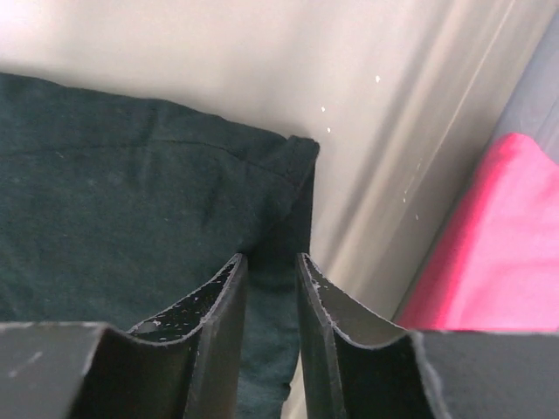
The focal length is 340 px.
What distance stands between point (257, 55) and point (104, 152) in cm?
6.7

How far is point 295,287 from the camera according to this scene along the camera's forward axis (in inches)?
5.93

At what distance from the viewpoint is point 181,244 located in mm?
136

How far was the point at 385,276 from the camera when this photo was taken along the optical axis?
17.2 cm

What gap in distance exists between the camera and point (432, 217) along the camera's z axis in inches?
6.58

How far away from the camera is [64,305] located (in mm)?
133

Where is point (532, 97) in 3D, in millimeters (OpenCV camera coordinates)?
(116, -53, 156)

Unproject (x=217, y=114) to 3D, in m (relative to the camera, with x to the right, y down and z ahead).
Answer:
(-0.024, -0.038, 0.132)

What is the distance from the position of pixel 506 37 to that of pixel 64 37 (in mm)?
176

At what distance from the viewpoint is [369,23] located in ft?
0.439

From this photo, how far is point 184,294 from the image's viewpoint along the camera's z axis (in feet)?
0.464

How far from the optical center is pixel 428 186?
0.161 meters

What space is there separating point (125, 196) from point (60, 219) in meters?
0.025

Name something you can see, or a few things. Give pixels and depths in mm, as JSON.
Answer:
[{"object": "hot-pink tee", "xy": [498, 252], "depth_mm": 148}]

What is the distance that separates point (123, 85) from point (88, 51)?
1.5 centimetres

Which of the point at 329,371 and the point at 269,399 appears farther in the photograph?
the point at 269,399

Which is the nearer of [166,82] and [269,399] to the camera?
[166,82]

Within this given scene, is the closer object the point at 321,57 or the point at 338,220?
the point at 321,57
